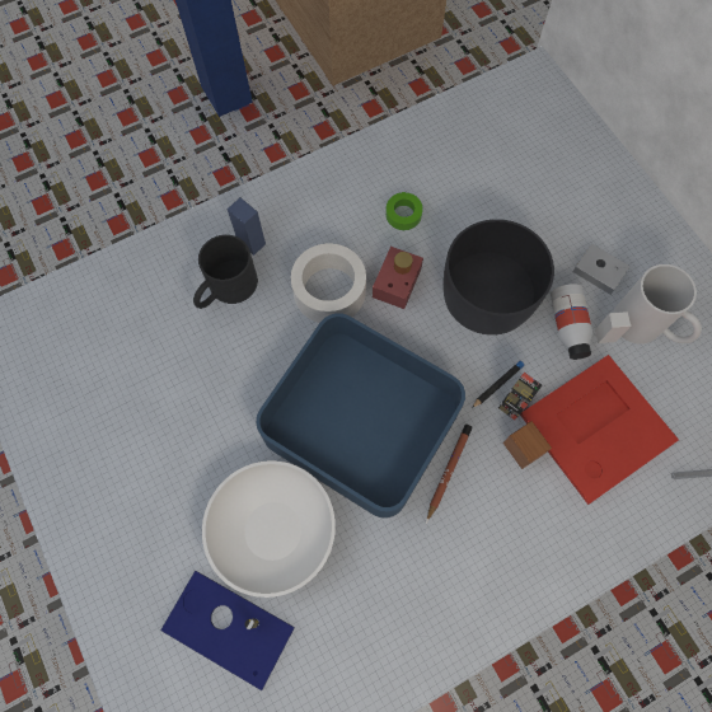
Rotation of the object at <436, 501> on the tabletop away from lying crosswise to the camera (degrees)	64
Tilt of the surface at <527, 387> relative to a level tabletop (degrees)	0
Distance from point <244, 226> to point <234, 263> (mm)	86
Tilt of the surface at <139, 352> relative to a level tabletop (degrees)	0
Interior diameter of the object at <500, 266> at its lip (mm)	142
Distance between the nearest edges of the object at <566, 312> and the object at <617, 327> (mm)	15
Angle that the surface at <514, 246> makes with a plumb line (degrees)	5
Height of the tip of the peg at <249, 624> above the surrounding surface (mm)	44
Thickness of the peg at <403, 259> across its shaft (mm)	26
